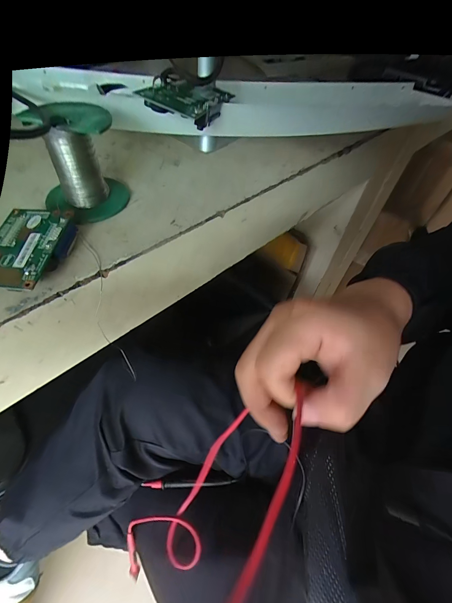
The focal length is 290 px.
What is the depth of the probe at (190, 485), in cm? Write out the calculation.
Opposite edges: (142, 484), (234, 483)
Actual size ~ 11.7 cm
Size in pixels = sqrt((234 - 142)**2 + (484 - 483)**2) = 92 px
Distance from the camera = focal length * actual size / size in pixels = 290 * 11.7 / 92 = 36.9 cm
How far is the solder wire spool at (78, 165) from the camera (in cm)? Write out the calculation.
Opposite edges: (76, 102), (77, 223)
Actual size ~ 9.8 cm
Size in pixels = sqrt((77 - 76)**2 + (223 - 102)**2) = 121 px
Distance from the camera = focal length * actual size / size in pixels = 290 * 9.8 / 121 = 23.5 cm
